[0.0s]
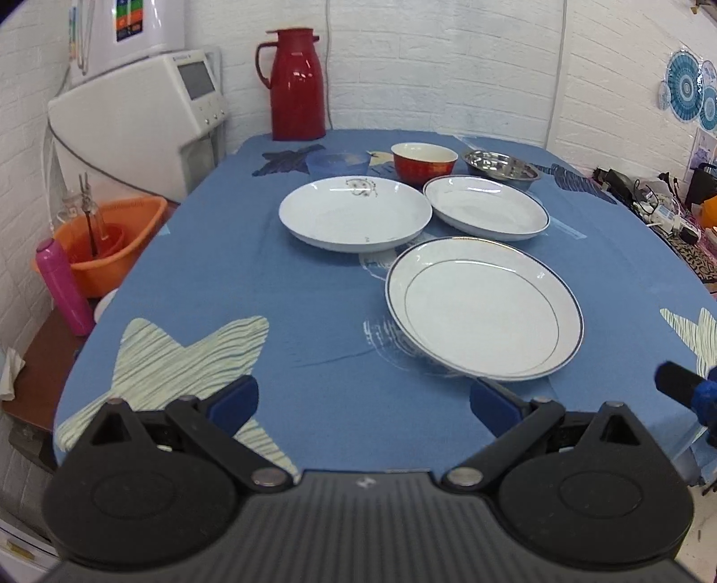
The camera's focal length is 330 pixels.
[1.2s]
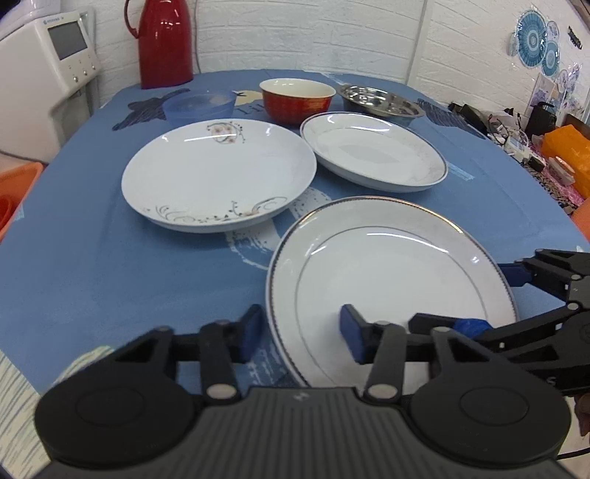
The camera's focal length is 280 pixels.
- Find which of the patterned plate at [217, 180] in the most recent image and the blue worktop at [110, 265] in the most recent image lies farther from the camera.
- The patterned plate
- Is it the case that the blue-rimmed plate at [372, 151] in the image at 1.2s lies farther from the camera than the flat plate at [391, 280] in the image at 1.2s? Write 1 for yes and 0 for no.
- 1
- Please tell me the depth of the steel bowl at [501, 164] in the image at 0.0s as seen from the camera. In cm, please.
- 54.8 centimeters
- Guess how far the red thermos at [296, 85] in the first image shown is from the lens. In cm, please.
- 66.5 centimeters
